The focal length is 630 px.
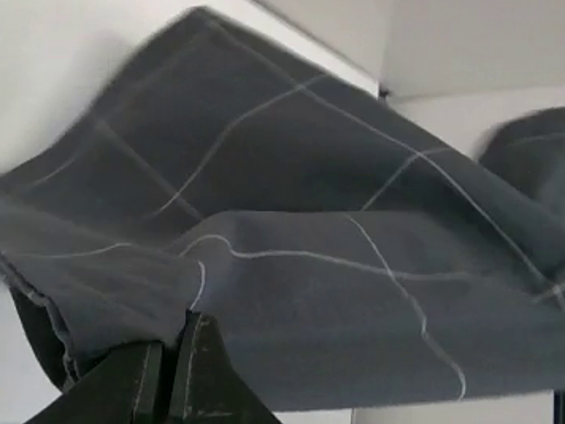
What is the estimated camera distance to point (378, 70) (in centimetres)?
89.1

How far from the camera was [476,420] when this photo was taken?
84.4cm

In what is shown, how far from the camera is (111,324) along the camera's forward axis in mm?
120

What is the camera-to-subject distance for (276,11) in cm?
72.5

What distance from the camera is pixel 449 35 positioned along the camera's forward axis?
2.494 feet

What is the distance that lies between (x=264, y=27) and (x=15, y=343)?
44.0 cm

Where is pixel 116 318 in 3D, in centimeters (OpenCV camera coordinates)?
(-3.3, 2.1, 12.2)

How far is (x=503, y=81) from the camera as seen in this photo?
0.881 m

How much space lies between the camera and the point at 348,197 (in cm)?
29.3

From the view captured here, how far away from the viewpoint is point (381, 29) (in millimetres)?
758

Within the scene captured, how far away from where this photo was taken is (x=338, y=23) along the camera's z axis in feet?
2.450

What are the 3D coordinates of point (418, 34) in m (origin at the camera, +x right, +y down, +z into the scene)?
(0.154, -0.204, 0.762)

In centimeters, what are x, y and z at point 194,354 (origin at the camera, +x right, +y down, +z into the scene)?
(-1.6, 2.5, 10.9)
